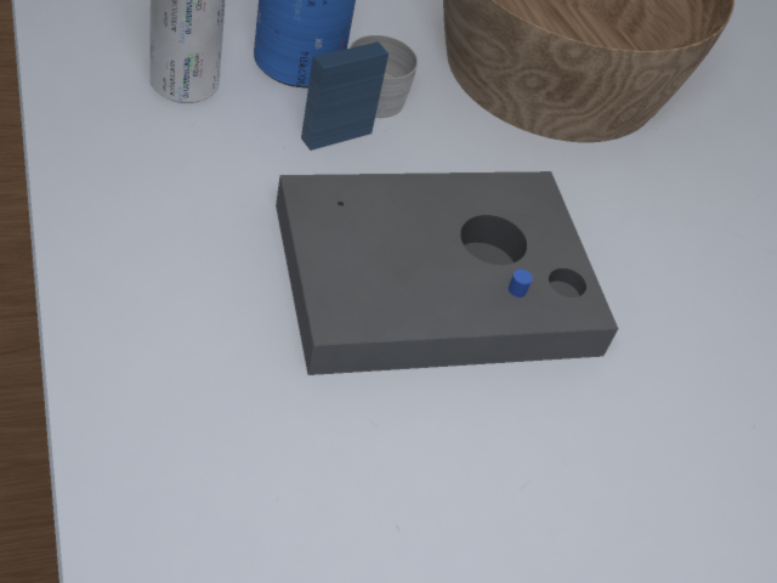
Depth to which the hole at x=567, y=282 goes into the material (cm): 1.4
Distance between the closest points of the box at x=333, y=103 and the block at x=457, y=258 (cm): 5.7
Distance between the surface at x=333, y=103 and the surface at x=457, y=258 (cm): 15.7
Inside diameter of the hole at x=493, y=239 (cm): 4.7
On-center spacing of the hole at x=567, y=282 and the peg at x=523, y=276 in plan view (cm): 3.8
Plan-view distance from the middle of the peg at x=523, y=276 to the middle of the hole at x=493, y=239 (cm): 4.6
